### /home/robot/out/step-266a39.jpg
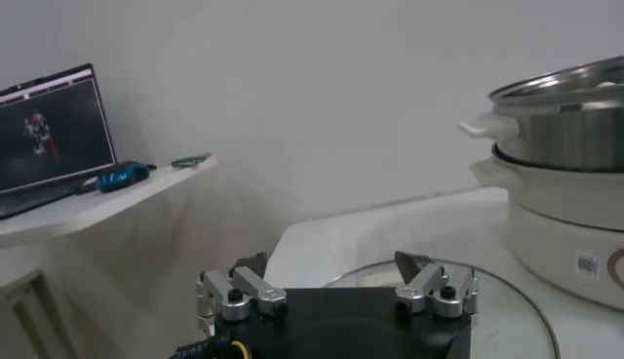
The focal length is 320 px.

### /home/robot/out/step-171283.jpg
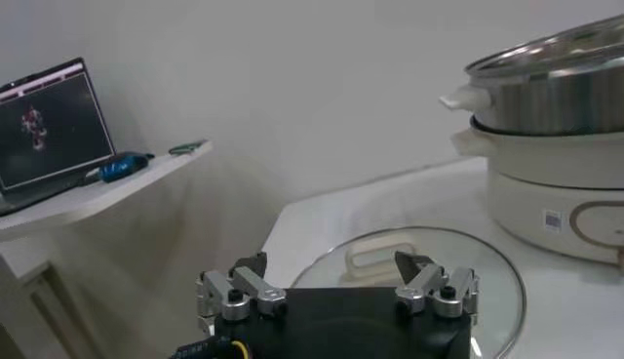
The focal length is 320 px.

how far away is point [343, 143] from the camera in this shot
29.5 inches.
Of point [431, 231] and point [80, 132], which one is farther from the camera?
Point [80, 132].
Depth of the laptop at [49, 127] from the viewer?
29.4 inches.
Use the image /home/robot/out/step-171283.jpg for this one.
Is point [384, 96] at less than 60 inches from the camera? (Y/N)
Y.
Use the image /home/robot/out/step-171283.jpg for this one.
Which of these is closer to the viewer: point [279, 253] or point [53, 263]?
Point [279, 253].
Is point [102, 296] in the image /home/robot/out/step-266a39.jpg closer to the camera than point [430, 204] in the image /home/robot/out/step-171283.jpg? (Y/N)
N.
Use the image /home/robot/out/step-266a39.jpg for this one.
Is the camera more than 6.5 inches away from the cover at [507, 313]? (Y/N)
Y.
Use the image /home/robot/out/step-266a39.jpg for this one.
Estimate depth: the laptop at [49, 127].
28.7 inches.
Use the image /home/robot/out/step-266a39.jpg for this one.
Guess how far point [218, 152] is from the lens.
30.4 inches.
